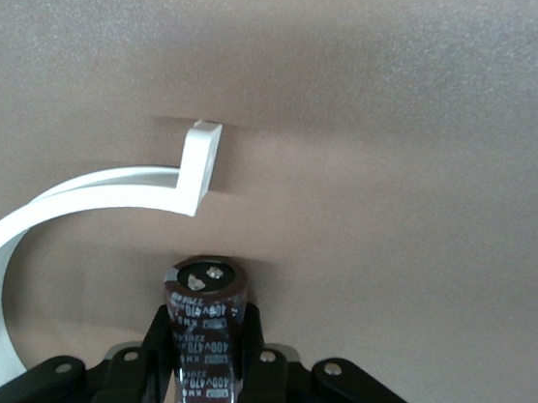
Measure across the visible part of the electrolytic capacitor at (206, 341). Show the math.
Real span ≈ 2.3 cm
Edges: (173, 341), (240, 341)
Apparent span = 240 − 173 = 67 px
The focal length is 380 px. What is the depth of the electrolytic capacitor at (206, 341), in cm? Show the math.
Distance from the camera = focal length × real span ÷ apparent span = 380 × 2.3 ÷ 67 = 13.0 cm
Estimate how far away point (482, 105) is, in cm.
11.9
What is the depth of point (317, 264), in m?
0.145
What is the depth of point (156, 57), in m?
0.120
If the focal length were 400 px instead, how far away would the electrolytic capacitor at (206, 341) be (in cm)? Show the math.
Distance from the camera = focal length × real span ÷ apparent span = 400 × 2.3 ÷ 67 = 13.7 cm
